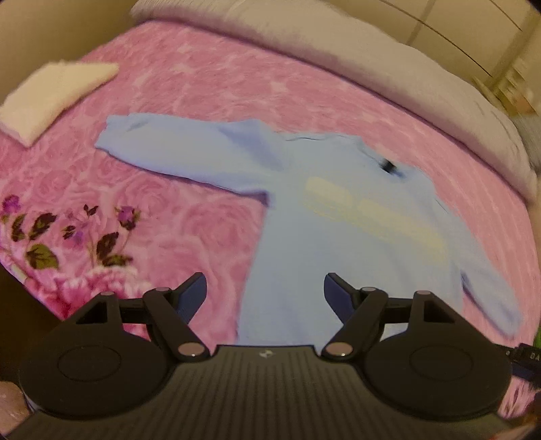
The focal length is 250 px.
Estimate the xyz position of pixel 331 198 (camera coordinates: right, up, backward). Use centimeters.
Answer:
(12.8, 2.9, -48.0)

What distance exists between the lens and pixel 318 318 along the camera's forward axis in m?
0.348

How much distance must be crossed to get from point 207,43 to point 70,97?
0.482m

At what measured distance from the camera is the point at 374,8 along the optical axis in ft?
4.329

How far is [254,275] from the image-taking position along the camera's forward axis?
0.363 m

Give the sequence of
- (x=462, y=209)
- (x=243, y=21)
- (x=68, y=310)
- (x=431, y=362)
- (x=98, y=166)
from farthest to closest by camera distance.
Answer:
(x=243, y=21) > (x=462, y=209) > (x=98, y=166) > (x=68, y=310) > (x=431, y=362)

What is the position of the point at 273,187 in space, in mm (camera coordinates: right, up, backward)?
(15, 47, -459)

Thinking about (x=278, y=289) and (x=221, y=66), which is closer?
(x=278, y=289)

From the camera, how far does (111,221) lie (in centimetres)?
35.1

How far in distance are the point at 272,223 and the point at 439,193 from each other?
0.502 m

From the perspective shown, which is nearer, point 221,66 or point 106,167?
point 106,167

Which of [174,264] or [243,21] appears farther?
[243,21]

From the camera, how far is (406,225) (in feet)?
1.615

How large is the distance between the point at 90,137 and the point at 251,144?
348mm

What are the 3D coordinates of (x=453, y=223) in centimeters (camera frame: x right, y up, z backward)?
(50.2, -2.8, -53.6)

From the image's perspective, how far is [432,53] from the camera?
55.55 inches

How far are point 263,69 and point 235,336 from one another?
68.9 cm

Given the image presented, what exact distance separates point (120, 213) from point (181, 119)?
0.800 feet

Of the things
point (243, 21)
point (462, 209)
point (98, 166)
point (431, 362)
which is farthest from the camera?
point (243, 21)

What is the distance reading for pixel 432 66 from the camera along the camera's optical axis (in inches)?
30.49

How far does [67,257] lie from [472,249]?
897 millimetres

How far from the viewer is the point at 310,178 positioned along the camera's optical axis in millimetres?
492

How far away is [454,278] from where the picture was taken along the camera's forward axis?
1.476 feet
